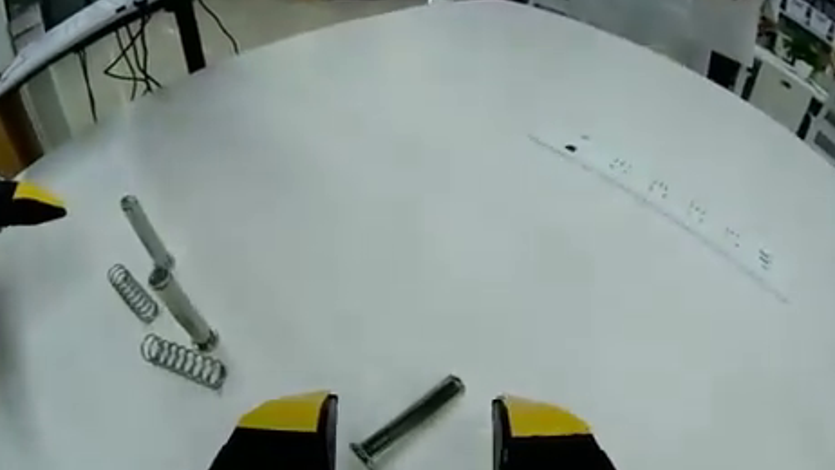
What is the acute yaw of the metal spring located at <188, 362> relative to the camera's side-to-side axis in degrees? 10°.
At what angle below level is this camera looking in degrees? 46°.
